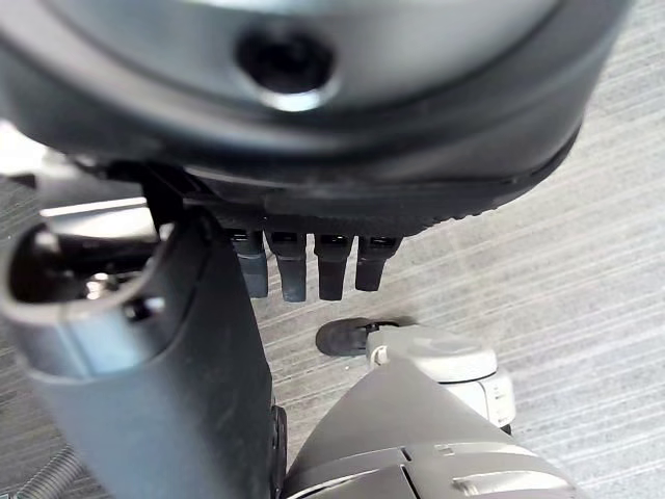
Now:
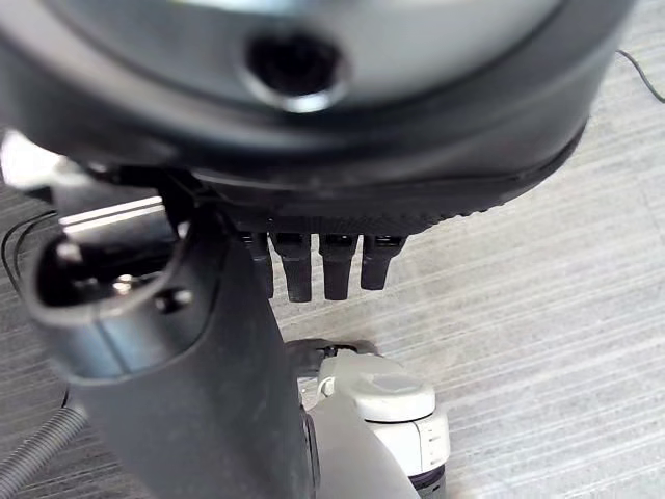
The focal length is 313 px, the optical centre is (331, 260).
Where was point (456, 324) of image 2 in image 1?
[503, 297]
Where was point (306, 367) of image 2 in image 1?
[348, 345]
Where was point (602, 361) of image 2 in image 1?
out of view
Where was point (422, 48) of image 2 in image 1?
moved
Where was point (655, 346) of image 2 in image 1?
out of view
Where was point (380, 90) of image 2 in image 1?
moved
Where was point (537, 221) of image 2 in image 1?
[591, 182]
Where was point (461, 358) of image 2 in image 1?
[510, 331]
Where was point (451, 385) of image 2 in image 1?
[500, 359]
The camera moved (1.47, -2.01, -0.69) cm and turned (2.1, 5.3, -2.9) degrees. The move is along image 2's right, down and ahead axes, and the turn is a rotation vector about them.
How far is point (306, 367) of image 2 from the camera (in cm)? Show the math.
Same point in image 1: (348, 345)
Lens distortion: small
With the camera's turn undone = (348, 345) rotated by (-2.1, -5.3, 2.9) degrees = (314, 357)
Shift in y = 357 − 367 = -10 px
Pixels from centre = 357 − 260 = 97 px
Depth = (focal length × move down − pixels from centre × move ahead) ÷ shift = (313 × (-2.01) − 97 × (-0.69)) ÷ (-10) = (-629.13 − (-66.93)) ÷ (-10) = -562.2 ÷ (-10) = 56.2 cm
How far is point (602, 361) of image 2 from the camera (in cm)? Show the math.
Same point in image 1: out of view, so can't triangulate
Depth ≈ 56.7 cm
